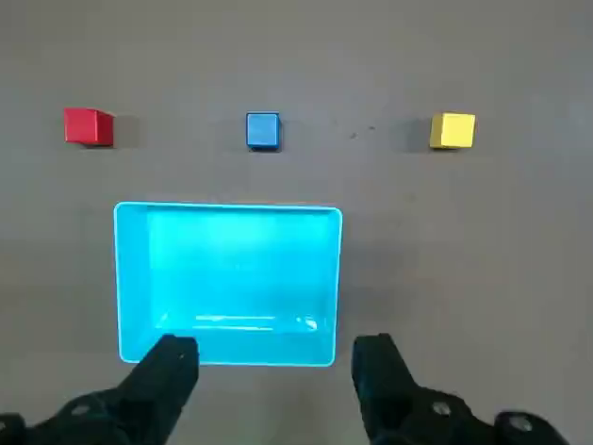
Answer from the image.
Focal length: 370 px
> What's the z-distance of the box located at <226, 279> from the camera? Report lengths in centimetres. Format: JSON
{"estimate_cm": 62.5}
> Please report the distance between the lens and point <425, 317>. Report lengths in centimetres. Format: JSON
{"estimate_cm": 64.2}
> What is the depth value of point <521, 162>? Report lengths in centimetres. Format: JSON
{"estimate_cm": 60.7}
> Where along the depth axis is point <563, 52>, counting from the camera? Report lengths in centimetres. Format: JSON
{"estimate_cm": 58.4}
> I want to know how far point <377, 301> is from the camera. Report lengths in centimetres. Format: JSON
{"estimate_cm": 63.6}
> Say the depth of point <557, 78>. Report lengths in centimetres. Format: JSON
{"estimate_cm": 58.9}
